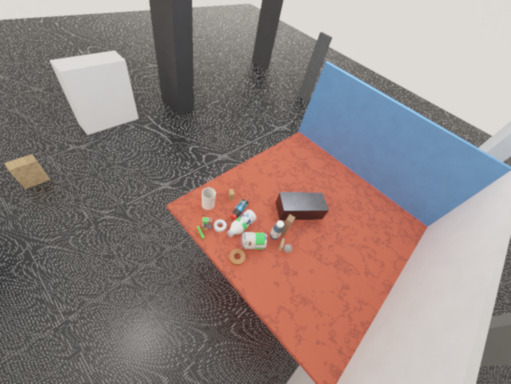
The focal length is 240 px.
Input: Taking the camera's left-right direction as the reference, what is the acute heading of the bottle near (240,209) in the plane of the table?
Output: 62°
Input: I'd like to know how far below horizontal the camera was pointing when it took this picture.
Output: 50°
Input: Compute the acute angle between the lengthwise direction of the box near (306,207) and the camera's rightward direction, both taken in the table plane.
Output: 8°
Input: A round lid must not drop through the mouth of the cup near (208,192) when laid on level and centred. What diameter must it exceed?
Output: 6.1 centimetres
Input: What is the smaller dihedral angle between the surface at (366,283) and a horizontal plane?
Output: 0°
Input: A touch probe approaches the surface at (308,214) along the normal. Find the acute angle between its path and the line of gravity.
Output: 88°
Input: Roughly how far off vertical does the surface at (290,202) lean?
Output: 90°
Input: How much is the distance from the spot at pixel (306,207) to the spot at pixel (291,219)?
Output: 15.7 centimetres
